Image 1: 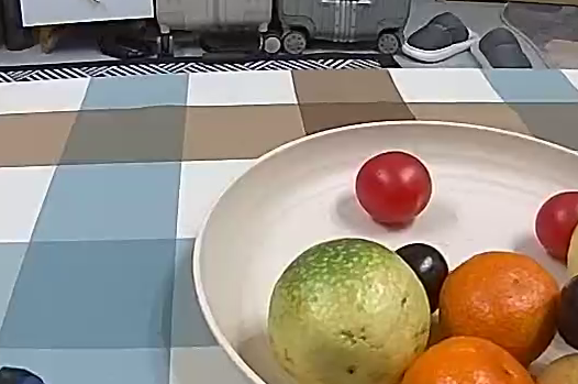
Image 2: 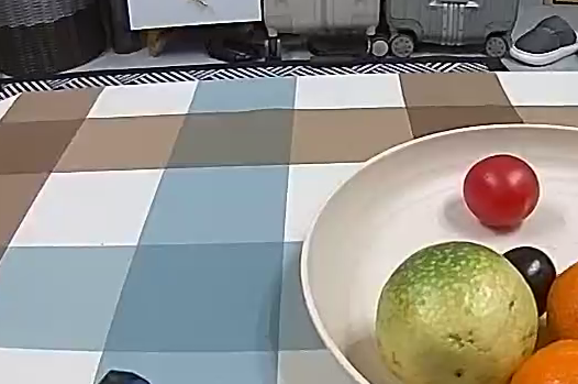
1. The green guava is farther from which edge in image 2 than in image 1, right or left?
Left.
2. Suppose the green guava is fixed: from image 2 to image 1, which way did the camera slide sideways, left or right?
Right.
